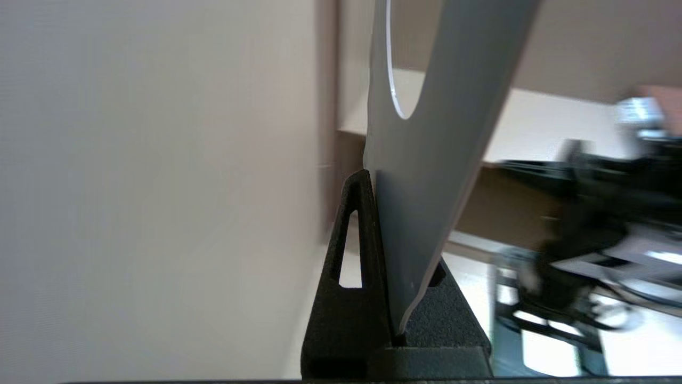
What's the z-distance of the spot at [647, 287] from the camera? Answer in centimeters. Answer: 41.4 cm from the camera.
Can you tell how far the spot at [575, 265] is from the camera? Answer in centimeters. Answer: Roughly 42.6 cm from the viewpoint.
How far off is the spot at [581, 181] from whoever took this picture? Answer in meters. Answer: The spot at [581, 181] sits about 0.381 m away.
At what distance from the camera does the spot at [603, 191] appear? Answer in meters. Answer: Estimated at 0.367 m.
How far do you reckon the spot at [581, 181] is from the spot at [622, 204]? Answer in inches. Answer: It's about 1.7 in.
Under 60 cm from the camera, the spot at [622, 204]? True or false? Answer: True
